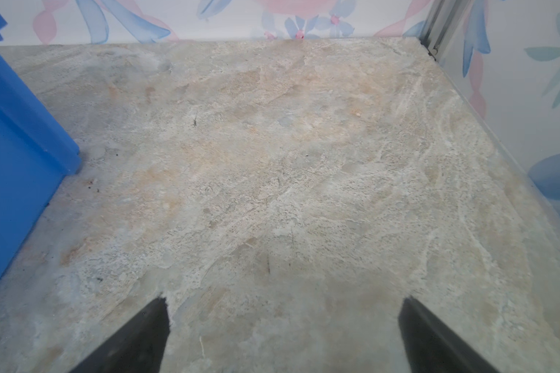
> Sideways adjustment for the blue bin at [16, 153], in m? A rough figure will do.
left 0.20
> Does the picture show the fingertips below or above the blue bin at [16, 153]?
below
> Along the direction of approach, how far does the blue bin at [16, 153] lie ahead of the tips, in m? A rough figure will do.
0.10
